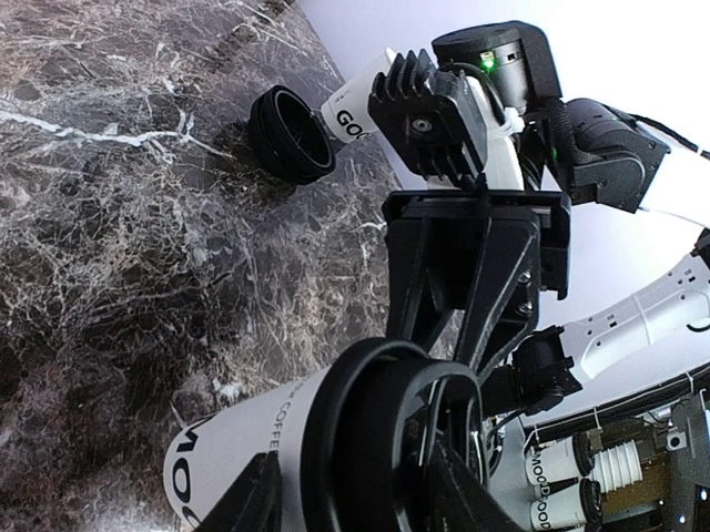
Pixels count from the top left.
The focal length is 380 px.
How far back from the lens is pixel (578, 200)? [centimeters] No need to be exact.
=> I'd estimate 21cm.
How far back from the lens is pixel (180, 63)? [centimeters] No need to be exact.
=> I'd estimate 26cm.
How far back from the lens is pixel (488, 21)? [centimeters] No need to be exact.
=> I'd estimate 52cm.
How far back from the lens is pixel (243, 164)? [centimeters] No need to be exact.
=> I'd estimate 28cm.
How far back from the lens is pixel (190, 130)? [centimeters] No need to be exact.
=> I'd estimate 24cm.
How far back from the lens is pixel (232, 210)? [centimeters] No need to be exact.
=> I'd estimate 25cm.
